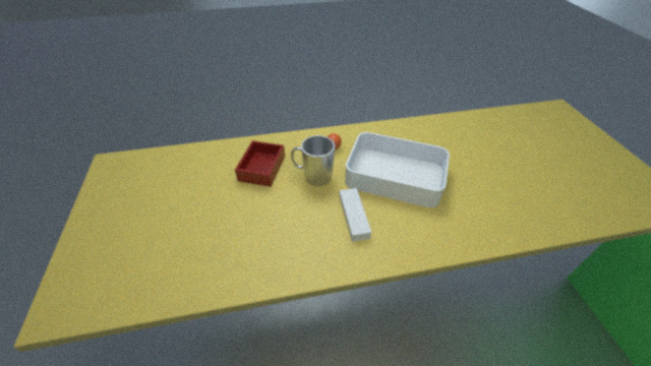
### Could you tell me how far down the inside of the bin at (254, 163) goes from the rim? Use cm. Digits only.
4.2

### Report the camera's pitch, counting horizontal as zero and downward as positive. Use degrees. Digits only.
46

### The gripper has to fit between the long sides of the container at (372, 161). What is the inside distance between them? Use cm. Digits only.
19.2

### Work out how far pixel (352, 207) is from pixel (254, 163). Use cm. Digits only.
37.2

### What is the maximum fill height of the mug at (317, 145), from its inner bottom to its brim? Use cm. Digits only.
12.5

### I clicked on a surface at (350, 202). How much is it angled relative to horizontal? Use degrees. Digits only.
1

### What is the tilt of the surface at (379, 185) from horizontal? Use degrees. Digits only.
90

